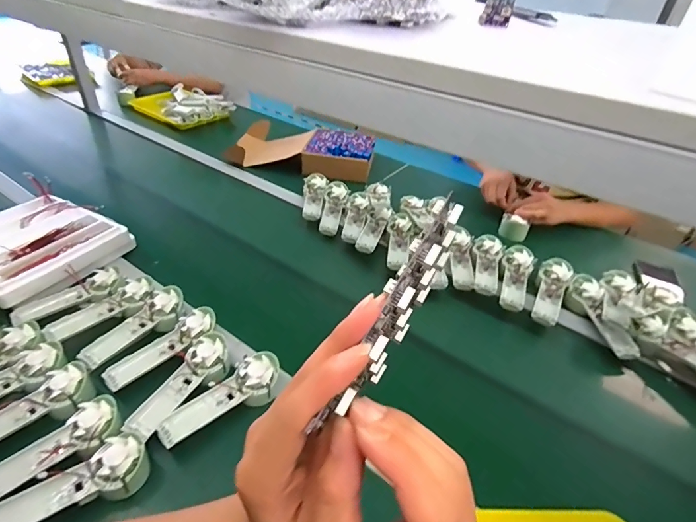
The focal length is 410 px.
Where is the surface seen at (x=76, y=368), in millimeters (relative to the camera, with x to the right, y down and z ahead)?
(-398, 157, 595)

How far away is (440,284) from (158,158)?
1316mm

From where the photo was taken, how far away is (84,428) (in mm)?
523

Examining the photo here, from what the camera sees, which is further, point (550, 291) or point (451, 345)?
point (550, 291)

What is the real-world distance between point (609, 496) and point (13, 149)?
7.603 feet

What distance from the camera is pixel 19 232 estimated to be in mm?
813

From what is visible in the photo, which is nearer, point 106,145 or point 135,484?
point 135,484

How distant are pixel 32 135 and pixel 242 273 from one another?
1357mm

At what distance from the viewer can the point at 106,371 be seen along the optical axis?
1.969 ft

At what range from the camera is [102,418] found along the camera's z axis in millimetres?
535

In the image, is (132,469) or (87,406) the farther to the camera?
(87,406)

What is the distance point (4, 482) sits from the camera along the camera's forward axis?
0.483 m

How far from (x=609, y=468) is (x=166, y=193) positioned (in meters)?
1.659

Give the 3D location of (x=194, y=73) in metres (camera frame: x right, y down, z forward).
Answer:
(-0.674, -0.825, 1.781)

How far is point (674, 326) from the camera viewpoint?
2.349ft

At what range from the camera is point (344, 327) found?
0.650ft

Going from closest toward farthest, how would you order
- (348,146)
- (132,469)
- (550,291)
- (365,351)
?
1. (365,351)
2. (132,469)
3. (550,291)
4. (348,146)

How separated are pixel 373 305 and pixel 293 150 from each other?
104.3 cm

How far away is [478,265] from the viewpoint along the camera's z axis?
83.7 centimetres

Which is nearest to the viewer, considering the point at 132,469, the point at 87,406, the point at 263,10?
the point at 263,10

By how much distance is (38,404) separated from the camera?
561mm

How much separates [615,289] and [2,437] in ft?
3.321

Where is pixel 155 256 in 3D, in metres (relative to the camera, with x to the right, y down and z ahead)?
(-0.603, -0.014, 1.274)
